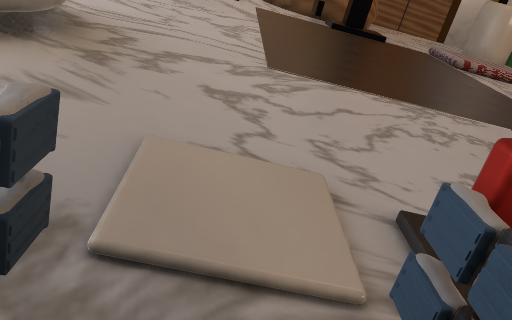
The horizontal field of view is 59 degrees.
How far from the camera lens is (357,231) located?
0.913 feet

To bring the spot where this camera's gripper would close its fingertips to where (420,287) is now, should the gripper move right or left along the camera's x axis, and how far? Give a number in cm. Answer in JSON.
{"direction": "right", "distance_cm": 5.7}

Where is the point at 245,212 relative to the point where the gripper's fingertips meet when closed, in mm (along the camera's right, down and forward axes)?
(-2, 15, 100)

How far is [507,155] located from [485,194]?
15 mm

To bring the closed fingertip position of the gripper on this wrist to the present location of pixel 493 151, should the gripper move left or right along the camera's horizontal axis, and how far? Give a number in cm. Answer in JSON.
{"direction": "right", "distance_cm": 8.6}

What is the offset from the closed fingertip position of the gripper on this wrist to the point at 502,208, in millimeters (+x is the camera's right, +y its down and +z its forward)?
(87, 2, 4)

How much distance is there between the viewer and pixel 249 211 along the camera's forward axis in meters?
0.250

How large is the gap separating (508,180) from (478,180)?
13 mm

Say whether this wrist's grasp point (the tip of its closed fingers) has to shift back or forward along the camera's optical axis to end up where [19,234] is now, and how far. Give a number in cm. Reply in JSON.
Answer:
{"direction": "back", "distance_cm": 2.3}

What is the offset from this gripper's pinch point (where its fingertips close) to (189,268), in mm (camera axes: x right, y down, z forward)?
(-25, 34, 52)

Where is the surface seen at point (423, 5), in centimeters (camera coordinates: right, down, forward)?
(110.2, -101.7, 297.9)

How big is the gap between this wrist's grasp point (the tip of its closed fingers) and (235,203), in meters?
0.107

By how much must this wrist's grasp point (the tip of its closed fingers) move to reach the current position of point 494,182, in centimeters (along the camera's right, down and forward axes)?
(8.5, -0.6, 0.4)

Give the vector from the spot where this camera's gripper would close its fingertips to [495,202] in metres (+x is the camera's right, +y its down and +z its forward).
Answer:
(0.085, 0.000, 0.004)

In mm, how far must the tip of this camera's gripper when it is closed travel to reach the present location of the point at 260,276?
68

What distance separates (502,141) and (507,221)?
0.090ft

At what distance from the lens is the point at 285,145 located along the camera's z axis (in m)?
0.381

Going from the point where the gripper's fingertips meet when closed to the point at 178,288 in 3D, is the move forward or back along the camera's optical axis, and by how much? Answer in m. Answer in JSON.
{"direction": "forward", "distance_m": 0.044}

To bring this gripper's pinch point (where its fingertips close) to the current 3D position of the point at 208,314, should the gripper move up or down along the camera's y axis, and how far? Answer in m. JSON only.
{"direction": "down", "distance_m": 0.049}

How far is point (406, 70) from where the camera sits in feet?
3.215
